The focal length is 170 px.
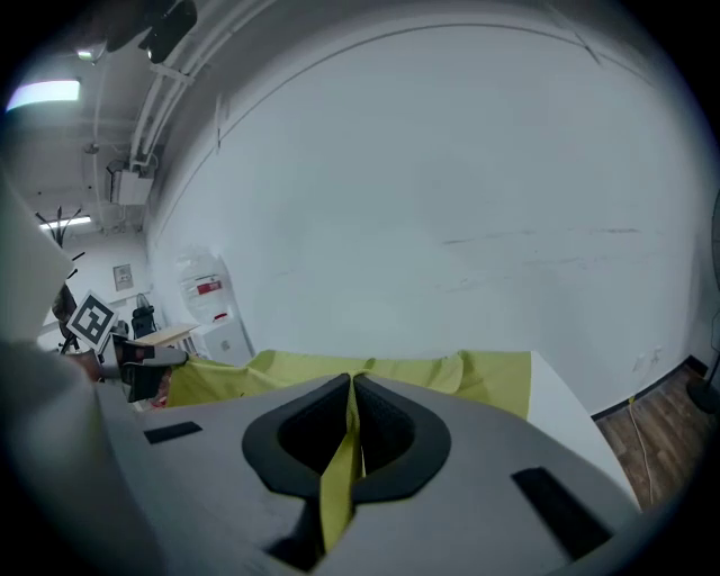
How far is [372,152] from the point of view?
51.8cm

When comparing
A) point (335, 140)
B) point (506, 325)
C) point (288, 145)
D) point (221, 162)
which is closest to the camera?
point (506, 325)

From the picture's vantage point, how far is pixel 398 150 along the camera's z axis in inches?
19.23

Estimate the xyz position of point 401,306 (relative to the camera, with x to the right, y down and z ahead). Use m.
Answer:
(0.151, 0.069, 0.603)

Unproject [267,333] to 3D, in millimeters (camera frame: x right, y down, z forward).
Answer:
(-541, 270, 911)

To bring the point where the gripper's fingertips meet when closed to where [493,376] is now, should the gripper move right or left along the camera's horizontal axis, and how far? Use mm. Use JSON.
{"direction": "right", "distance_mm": 310}

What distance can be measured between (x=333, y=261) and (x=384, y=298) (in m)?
0.245

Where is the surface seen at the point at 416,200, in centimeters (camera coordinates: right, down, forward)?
(19.0, -28.8, 51.3)

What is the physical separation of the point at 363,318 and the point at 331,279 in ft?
0.675

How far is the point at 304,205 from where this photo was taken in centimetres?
65.7

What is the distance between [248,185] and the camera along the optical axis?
74.8 centimetres

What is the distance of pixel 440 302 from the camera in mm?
551

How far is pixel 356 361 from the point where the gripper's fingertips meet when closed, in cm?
40.9

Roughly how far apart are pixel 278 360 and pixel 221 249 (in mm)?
898

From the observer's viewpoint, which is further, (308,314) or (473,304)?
(308,314)

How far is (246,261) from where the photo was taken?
855 millimetres

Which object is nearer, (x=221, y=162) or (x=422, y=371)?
(x=422, y=371)

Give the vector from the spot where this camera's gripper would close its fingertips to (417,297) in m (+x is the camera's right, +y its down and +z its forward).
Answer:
(0.212, -0.018, 0.470)

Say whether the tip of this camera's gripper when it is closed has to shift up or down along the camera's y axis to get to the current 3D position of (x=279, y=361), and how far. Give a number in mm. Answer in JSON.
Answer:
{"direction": "down", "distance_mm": 211}

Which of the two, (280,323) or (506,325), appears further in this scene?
(280,323)

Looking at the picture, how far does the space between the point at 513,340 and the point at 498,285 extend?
0.222 m

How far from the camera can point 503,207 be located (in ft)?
1.373

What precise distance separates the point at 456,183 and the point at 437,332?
1.679 feet

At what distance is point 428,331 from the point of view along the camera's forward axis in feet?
1.918

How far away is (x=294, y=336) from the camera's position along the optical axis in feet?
2.727

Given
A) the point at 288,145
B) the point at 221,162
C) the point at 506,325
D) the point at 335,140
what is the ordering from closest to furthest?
the point at 506,325, the point at 335,140, the point at 288,145, the point at 221,162

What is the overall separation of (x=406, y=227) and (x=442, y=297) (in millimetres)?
267
